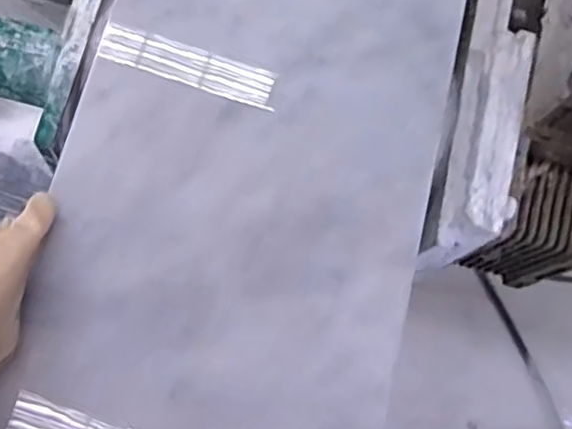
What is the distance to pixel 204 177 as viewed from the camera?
0.562m

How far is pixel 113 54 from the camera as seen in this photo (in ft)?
1.861

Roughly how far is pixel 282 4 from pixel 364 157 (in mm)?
160

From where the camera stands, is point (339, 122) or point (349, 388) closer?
point (349, 388)

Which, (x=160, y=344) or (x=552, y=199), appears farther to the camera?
(x=552, y=199)

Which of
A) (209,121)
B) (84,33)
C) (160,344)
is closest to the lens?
(160,344)

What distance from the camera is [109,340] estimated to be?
1.661ft

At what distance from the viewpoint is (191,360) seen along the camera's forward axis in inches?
20.27

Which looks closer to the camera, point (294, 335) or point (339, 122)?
point (294, 335)

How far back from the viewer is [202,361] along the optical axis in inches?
20.31

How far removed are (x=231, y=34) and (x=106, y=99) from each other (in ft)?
0.413

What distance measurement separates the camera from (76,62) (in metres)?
0.629

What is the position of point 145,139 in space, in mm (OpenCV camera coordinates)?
(-120, -62, 560)

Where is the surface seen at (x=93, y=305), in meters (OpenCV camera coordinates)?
(-0.151, 0.070, 0.512)

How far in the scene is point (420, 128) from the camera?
59.0cm

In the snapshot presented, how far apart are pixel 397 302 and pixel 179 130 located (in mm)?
223

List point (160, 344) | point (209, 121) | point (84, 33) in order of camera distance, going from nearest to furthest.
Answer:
point (160, 344) → point (209, 121) → point (84, 33)

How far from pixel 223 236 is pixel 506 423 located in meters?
0.903

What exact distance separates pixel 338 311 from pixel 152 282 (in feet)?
0.478

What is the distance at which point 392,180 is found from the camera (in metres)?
0.575

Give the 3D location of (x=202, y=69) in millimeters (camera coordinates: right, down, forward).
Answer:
(-74, -123, 580)

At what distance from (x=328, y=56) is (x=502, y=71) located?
0.554 ft

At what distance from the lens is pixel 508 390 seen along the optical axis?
1276 mm
